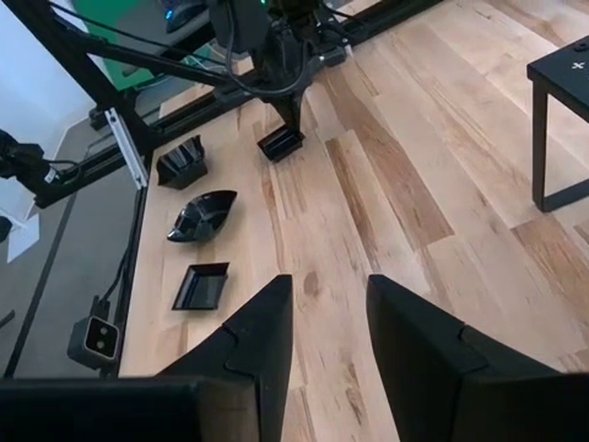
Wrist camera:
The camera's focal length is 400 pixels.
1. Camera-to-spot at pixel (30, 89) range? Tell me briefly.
3187mm.
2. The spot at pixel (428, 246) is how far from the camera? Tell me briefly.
Roughly 391mm.
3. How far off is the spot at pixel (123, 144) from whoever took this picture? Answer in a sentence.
It's about 719mm away.
